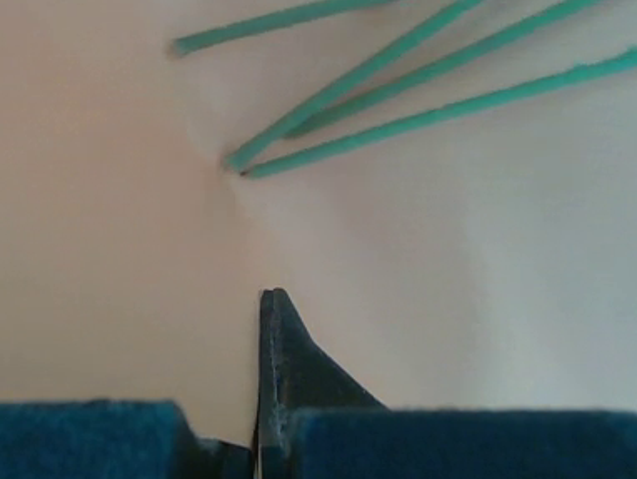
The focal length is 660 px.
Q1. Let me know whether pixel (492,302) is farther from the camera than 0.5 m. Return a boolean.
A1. False

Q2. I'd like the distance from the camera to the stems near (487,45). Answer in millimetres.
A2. 232 mm.

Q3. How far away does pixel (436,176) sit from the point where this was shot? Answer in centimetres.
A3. 25.1 cm.

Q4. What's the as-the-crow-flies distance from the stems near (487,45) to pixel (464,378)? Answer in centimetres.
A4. 13.5 cm.

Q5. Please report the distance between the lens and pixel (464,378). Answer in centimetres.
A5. 28.1 cm.

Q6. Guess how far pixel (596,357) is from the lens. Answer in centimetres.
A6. 27.5 cm.

